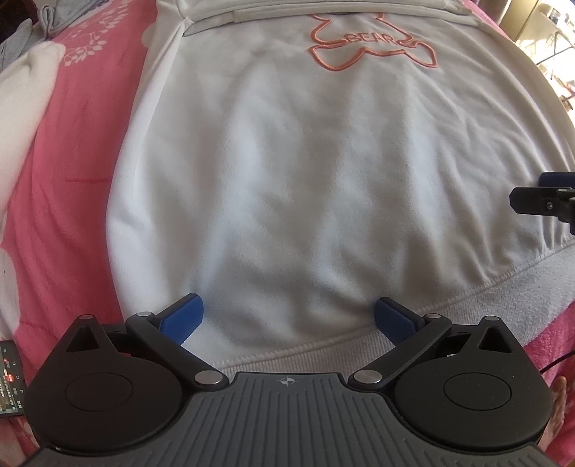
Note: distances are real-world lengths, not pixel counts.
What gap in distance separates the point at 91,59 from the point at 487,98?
1.568ft

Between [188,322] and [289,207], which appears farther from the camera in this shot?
[289,207]

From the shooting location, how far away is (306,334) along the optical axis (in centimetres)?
14.7

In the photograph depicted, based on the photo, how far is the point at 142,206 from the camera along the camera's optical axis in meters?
0.165

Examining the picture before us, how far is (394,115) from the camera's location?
18.5 cm

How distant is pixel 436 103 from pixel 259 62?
163 mm

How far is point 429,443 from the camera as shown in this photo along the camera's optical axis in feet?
0.122

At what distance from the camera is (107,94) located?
0.657ft

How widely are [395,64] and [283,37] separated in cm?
11.5

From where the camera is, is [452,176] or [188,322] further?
[452,176]

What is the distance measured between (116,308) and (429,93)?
305 mm

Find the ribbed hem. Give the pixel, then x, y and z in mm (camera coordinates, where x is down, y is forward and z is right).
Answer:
(467, 298), at (42, 149, 121)

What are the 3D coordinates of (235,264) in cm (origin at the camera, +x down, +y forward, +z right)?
(1.7, 15.6, -3.1)

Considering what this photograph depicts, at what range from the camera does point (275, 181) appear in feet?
0.561

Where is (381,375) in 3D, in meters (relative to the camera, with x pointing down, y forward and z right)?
(0.037, 0.062, 0.025)

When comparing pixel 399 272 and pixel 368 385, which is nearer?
pixel 368 385

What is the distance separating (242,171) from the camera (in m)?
0.173

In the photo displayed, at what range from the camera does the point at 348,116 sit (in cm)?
18.6
